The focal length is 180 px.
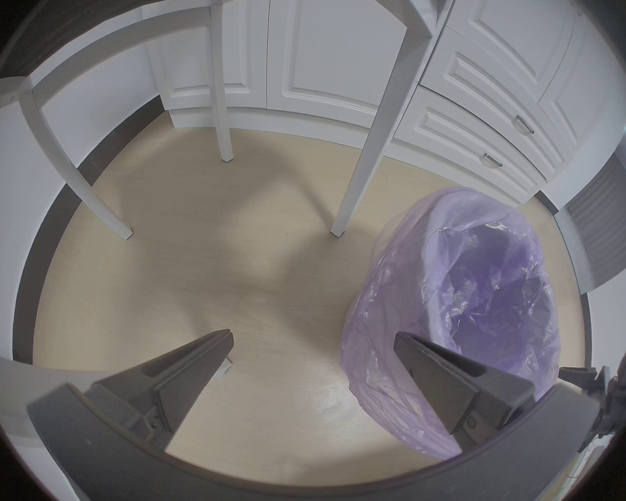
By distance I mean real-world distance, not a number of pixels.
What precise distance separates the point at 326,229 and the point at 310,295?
148 mm

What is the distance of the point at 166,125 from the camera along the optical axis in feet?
1.657

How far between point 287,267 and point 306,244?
0.063 m

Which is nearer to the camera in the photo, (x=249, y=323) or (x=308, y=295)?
(x=249, y=323)

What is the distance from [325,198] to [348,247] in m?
0.139

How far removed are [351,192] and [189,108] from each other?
64.9cm

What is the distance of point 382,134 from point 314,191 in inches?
10.52

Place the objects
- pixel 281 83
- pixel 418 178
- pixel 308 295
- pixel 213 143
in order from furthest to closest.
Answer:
pixel 418 178 > pixel 213 143 > pixel 281 83 > pixel 308 295

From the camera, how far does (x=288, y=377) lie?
25.1cm

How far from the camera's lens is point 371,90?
0.366 m

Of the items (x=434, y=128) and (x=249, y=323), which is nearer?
(x=249, y=323)

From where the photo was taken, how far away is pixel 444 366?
50 millimetres

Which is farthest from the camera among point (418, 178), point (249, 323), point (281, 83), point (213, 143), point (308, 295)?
point (418, 178)

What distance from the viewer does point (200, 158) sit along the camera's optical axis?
0.436 m

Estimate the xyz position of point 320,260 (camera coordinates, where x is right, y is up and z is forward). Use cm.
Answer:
(1.4, -1.9, 35.1)

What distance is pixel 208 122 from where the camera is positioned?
0.492 metres

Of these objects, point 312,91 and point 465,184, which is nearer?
point 312,91

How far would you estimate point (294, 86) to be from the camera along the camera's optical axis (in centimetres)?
38.1

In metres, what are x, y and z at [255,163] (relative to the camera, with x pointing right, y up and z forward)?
(-0.159, 0.239, 0.450)

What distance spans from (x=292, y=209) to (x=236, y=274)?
185mm

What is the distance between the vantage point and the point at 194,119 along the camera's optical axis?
47.6cm

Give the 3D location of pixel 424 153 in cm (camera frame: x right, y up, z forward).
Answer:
(38.5, 33.4, 50.8)

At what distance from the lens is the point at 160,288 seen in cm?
27.6
